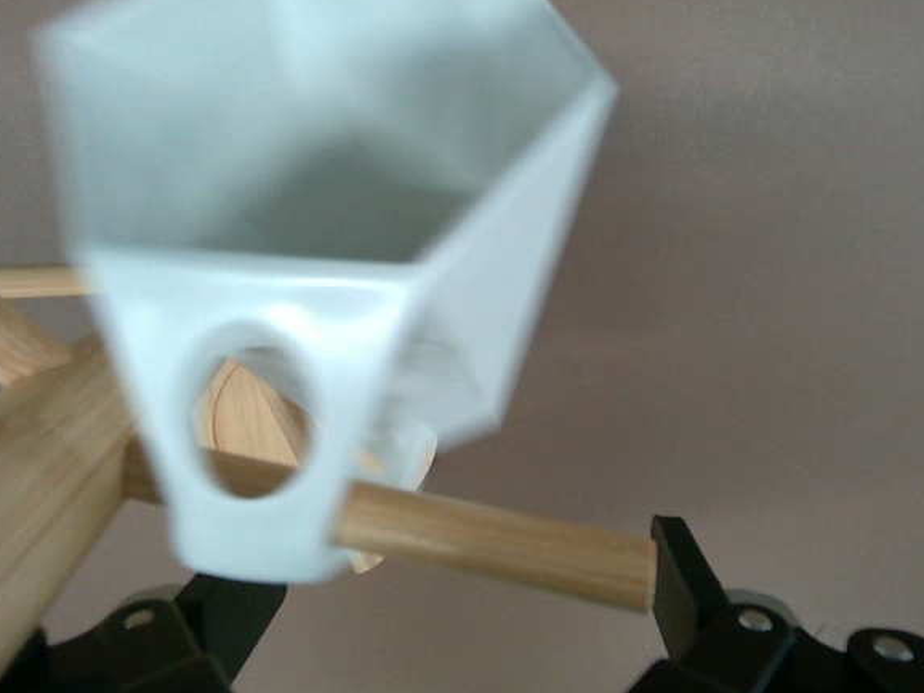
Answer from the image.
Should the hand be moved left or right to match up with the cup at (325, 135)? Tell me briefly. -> For alignment with the cup at (325, 135), the direction of travel is left.
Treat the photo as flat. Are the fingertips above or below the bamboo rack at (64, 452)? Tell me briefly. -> The fingertips appear below the bamboo rack at (64, 452) in the photo.
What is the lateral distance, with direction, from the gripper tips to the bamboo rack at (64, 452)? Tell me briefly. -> Laterally, the bamboo rack at (64, 452) lies away from the gripper tips by 0.051 metres left.
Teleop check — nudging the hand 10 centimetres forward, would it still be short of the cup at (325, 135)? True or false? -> false
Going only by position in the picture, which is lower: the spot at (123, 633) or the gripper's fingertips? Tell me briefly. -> The spot at (123, 633) is lower in the picture.
